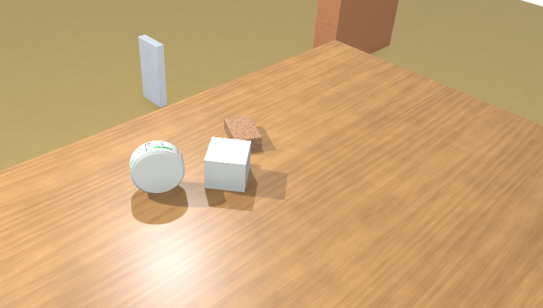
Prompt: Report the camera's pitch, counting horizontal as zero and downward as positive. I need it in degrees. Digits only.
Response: 35

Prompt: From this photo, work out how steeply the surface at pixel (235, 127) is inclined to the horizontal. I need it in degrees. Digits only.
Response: 0

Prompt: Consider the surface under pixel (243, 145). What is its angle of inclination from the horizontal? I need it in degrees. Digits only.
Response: 0

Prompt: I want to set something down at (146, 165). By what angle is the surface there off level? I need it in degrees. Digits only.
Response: 90

